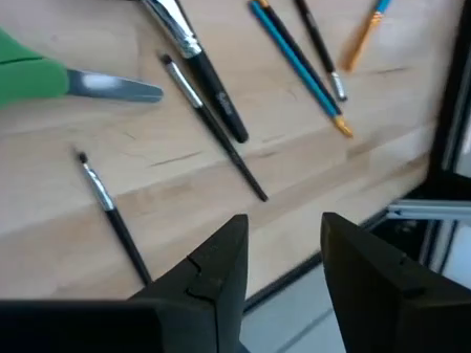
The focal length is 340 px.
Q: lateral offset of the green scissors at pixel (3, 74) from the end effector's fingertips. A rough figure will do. 11 centimetres to the left
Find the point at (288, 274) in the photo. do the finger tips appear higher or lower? higher
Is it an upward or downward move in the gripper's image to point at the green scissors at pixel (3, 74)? up
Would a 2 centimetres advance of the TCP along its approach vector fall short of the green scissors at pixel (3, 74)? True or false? true
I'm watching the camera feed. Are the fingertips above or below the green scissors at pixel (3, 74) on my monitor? below
